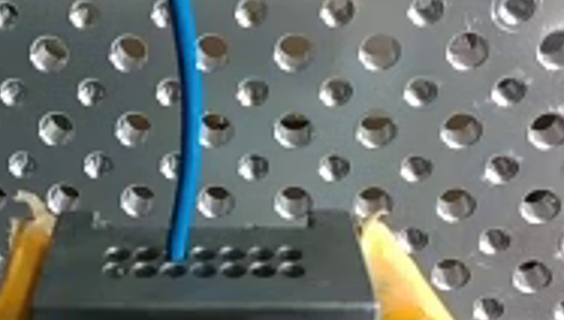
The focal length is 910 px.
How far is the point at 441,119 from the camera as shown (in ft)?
0.736

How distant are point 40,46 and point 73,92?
0.045 ft

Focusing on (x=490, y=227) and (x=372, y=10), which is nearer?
(x=372, y=10)

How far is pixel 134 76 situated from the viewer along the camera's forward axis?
0.220 m

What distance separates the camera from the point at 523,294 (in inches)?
9.63

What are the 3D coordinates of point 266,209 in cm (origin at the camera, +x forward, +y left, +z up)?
(23.5, 0.4, -1.3)

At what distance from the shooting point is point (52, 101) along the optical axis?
0.732ft

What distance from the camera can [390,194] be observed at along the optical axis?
0.233 m

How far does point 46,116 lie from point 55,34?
0.022 m

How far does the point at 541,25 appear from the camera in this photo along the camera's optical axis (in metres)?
0.215

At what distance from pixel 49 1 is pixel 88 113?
0.030 m

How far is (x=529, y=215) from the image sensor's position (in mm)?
237

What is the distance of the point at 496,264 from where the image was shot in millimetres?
241

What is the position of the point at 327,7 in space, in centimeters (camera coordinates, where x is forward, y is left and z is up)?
(21.8, -1.1, 3.6)

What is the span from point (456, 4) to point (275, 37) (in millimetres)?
42

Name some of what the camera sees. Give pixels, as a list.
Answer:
- black connector (209, 273)
- blue cable (188, 73)

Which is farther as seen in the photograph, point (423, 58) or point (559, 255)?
point (559, 255)
